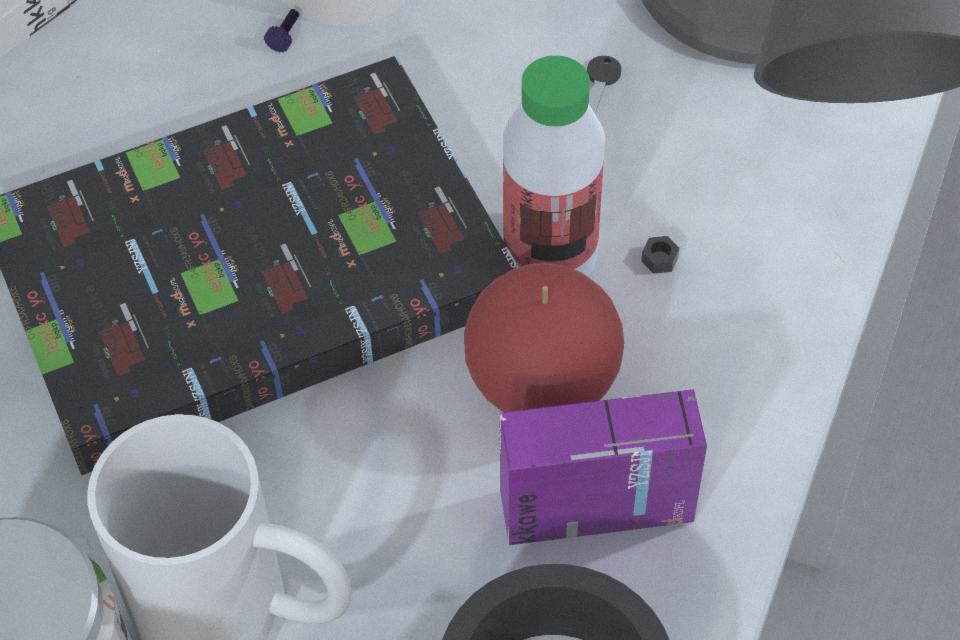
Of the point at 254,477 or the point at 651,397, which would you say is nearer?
the point at 254,477

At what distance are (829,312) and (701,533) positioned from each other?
0.138 meters

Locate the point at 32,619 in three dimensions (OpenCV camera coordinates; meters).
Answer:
(-0.170, 0.114, 0.728)

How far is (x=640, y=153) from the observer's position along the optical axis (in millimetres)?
979

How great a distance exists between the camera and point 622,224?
0.954m

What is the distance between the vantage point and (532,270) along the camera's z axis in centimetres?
86.3

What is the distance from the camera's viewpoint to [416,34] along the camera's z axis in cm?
102.6

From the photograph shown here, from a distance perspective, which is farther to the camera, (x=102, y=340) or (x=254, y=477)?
(x=102, y=340)

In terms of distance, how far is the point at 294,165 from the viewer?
94.8 centimetres

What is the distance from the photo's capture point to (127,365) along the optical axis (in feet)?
2.900

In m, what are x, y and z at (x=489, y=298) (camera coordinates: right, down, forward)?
(0.004, -0.010, 0.859)

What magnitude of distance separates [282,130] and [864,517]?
1.039 m

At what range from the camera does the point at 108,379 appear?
88.0cm

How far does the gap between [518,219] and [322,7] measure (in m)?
0.201

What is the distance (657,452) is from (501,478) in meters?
0.082

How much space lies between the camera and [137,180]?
3.097 feet
